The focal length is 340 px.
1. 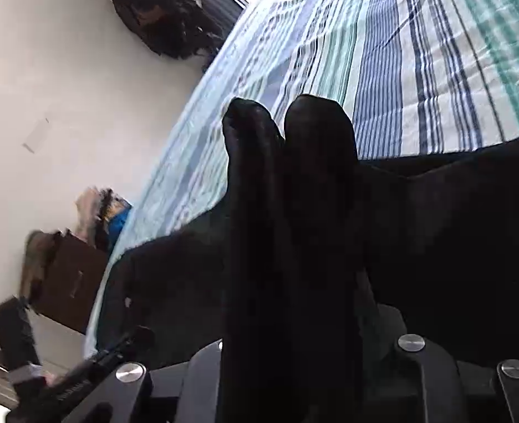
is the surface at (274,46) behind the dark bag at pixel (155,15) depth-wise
No.
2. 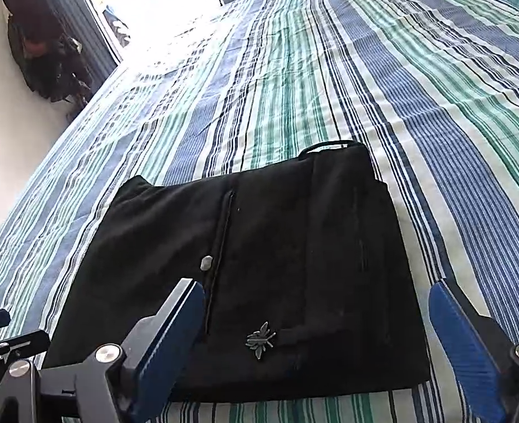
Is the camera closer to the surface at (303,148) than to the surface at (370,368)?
No.
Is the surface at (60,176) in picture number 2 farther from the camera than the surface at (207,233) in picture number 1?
Yes.
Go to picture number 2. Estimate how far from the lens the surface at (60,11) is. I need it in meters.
1.99
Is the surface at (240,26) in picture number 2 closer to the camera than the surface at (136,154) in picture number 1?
Yes.
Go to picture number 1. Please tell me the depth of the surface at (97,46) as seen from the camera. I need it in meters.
2.05
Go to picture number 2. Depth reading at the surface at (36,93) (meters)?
2.22
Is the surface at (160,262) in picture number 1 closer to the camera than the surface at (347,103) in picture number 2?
Yes.
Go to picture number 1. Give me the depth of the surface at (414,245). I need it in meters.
0.15
